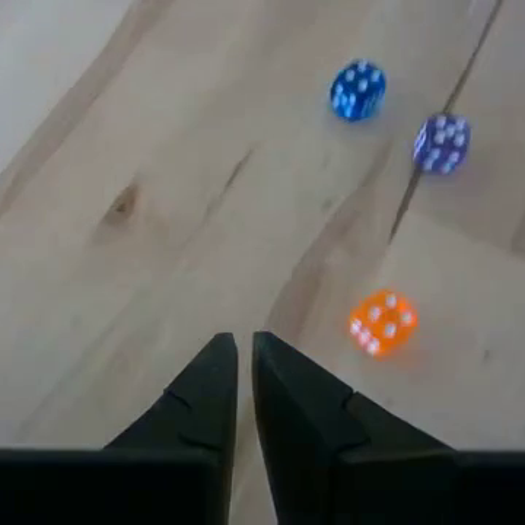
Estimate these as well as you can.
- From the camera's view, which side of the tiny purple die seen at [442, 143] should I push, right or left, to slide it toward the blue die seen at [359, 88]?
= right
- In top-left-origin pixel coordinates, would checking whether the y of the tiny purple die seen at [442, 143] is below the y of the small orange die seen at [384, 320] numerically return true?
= yes
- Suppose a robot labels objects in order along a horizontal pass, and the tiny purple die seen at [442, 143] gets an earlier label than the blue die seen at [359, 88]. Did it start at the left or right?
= right
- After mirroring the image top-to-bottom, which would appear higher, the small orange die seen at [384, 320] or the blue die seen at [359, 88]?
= the small orange die
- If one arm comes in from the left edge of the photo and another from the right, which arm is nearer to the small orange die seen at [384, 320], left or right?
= right
